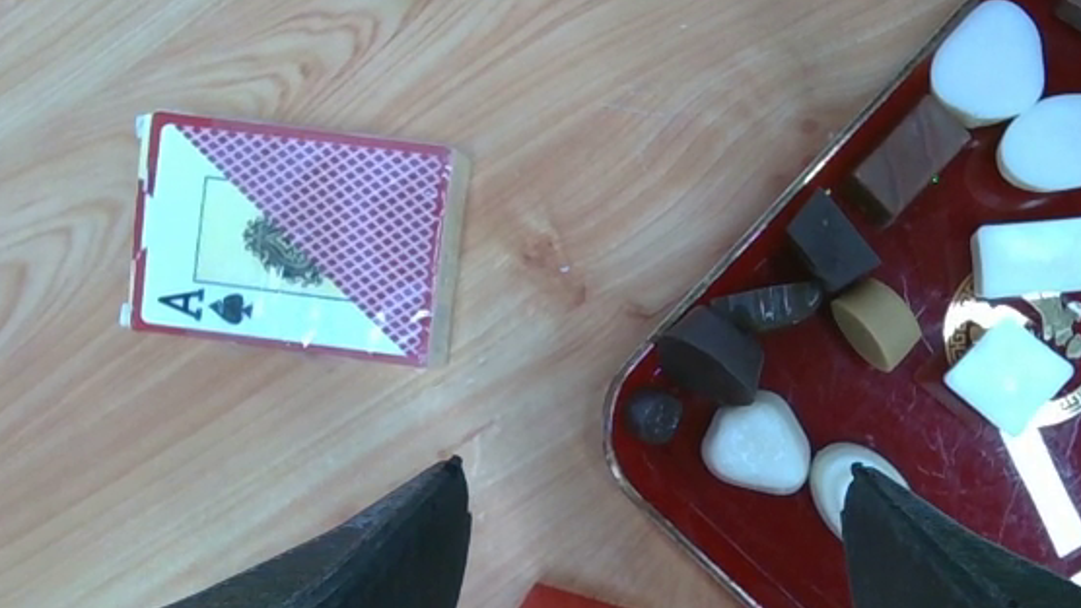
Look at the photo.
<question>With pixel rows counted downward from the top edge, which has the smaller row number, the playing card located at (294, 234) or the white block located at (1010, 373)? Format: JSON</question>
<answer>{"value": "the playing card"}</answer>
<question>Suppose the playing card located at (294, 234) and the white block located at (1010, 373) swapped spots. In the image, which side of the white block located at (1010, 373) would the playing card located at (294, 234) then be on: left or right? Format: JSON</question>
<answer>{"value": "right"}</answer>
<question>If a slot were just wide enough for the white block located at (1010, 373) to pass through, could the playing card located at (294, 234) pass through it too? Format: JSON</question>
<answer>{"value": "no"}</answer>
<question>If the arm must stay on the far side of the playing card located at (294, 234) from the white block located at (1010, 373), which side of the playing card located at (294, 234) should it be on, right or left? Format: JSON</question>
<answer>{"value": "left"}</answer>
